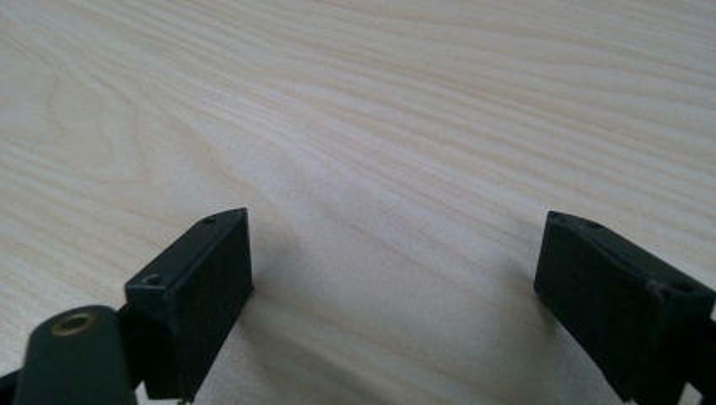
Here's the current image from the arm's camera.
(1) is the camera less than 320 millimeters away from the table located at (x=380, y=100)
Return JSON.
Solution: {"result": true}
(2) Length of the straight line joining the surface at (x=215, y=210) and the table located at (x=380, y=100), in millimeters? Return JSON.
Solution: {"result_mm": 70}
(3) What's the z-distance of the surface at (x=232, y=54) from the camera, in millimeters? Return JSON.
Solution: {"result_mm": 148}
